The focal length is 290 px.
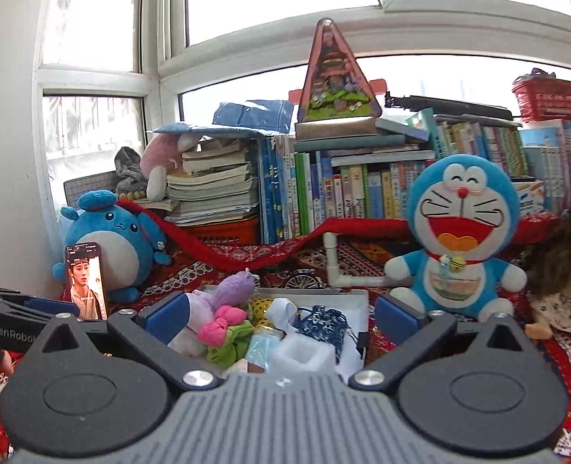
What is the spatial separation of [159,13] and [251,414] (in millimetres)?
1077

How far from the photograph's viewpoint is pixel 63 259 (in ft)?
1.678

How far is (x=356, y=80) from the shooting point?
55.3cm

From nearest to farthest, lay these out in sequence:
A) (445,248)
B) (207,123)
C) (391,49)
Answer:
(445,248)
(391,49)
(207,123)

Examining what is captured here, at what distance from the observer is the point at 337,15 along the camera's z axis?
0.588 metres

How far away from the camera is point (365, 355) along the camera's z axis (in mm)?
308

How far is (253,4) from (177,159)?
553mm

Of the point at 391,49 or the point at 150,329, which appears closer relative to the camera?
the point at 150,329

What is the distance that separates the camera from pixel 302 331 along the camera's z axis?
35.9 cm

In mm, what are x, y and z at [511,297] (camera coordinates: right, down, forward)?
(380, 114, 378)

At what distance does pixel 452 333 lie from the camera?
0.074 m

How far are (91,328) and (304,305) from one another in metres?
0.429

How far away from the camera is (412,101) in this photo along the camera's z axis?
52.5 centimetres

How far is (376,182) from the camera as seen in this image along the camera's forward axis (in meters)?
0.555

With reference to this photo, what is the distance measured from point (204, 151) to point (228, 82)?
0.316 meters

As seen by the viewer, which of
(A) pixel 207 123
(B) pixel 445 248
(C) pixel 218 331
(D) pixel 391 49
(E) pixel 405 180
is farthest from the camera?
(A) pixel 207 123

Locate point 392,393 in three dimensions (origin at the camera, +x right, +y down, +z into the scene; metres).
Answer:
(0.024, 0.036, 0.055)

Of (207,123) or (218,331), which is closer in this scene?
(218,331)

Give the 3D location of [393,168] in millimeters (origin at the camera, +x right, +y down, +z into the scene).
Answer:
(209, -122, 531)

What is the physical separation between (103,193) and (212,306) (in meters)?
0.343

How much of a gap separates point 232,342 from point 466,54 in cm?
81.8

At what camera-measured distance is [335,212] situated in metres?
0.576

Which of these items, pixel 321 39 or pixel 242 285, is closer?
pixel 242 285
